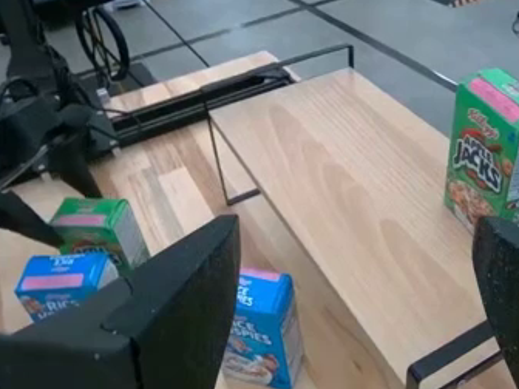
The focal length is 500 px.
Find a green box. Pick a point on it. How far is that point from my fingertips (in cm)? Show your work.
Where the fingertips would meet: at (362, 238), depth: about 10.9 cm
Green box: at (96, 226), depth: about 49.1 cm
Forward = object depth - fingertip depth = 49.1 - 10.9 = 38.2 cm
Right of the fingertips: about -22.5 cm
Down from the fingertips: about 5.4 cm
Total distance = sqrt(forward^2 + right^2 + down^2) = sqrt(38.2^2 + (-22.5)^2 + 5.4^2) = 44.7 cm
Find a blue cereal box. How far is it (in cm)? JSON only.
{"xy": [62, 280], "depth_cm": 43.7}
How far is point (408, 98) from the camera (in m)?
2.438
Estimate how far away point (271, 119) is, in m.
0.573
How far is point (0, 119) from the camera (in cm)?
45.6
